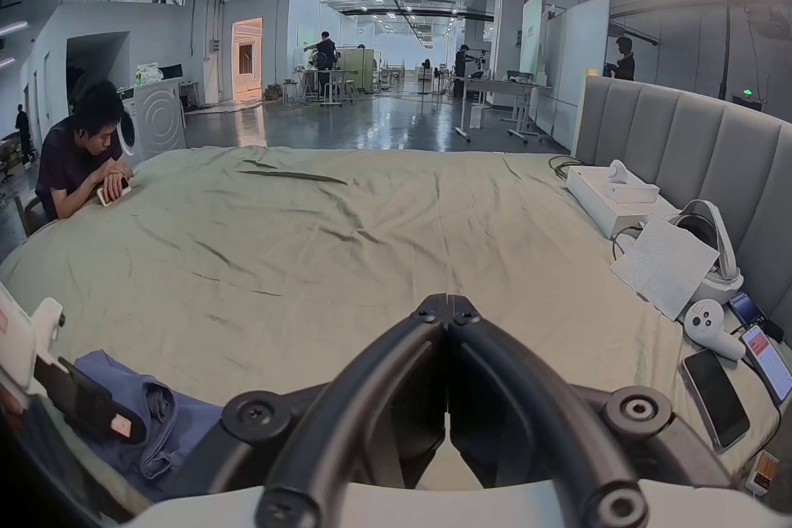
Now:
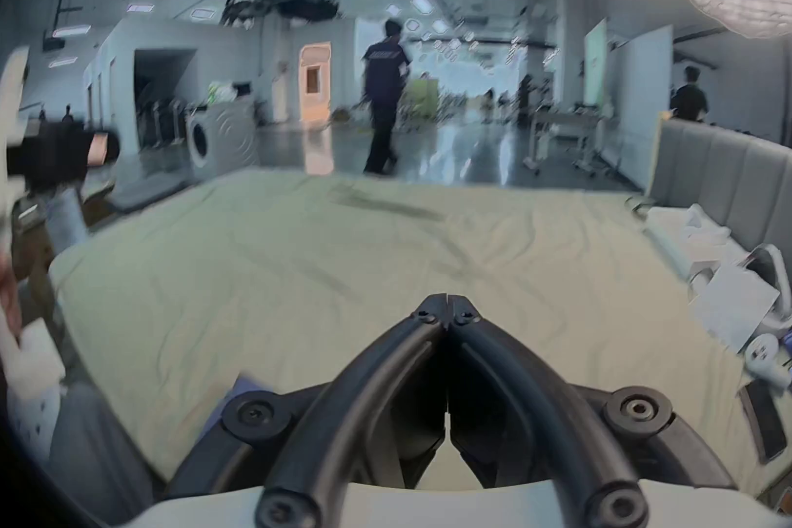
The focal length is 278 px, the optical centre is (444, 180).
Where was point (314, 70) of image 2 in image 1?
[247, 46]
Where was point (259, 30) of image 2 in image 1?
[191, 7]
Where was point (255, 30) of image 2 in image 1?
[187, 7]
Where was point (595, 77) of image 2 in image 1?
[530, 46]
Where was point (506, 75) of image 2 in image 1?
[444, 47]
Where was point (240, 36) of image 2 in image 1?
[172, 15]
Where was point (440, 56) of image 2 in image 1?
[377, 29]
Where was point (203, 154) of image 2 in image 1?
[131, 144]
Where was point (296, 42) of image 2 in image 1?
[228, 17]
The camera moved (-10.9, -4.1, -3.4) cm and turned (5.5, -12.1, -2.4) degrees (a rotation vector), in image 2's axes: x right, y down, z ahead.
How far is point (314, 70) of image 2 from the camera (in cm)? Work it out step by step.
Same point in image 1: (247, 46)
Lens distortion: too large to triangulate
Estimated depth ≈ 700.7 cm
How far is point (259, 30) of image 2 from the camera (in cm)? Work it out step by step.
Same point in image 1: (191, 7)
Lens distortion: too large to triangulate
Estimated depth ≈ 598.5 cm
